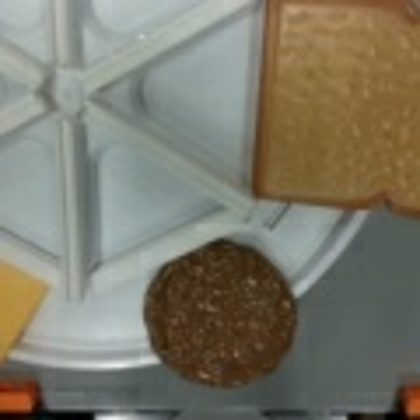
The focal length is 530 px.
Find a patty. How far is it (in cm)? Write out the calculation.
Location: (222, 313)
Endpoints: (154, 349), (286, 283)
Size in pixels = √((286 - 154)² + (349 - 283)²) = 148 px
Actual size ≈ 7.2 cm
Distance = focal length × actual size / size in pixels = 530 × 7.2 / 148 = 25.8 cm
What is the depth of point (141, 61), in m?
0.198
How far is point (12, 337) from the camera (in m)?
0.256
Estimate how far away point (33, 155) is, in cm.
23.1
